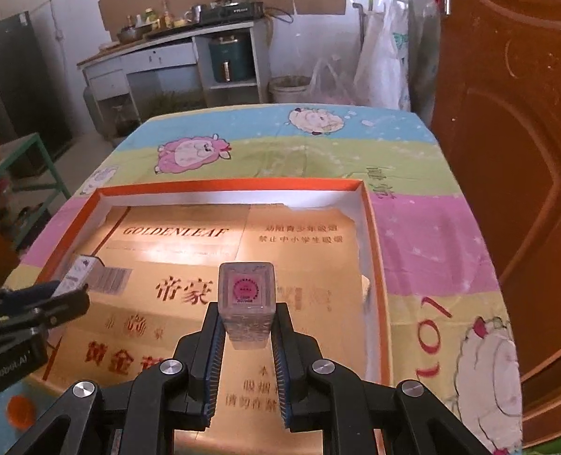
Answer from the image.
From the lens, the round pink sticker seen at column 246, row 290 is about 4.6 inches away.
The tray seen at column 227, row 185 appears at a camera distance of 11.1 inches.
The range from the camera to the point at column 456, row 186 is 12.2 inches.
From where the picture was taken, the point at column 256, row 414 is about 6.1 inches away.
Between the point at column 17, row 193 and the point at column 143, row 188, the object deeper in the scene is the point at column 17, row 193.
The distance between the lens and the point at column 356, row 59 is 64.9 inches.
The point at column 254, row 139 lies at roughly 16.0 inches from the camera.
